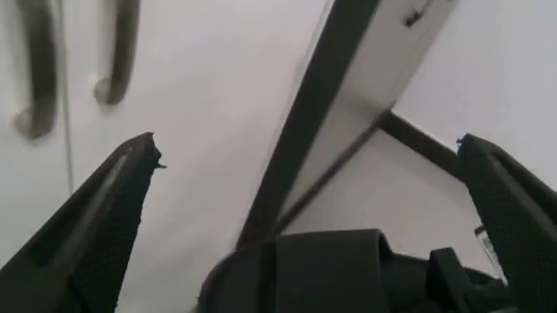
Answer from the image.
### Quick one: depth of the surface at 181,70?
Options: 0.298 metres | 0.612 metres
0.298 metres

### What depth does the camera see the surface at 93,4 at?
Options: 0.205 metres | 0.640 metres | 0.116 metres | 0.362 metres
0.205 metres

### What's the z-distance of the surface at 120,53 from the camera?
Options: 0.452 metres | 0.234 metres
0.234 metres

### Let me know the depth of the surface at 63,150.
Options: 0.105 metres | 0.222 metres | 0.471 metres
0.222 metres

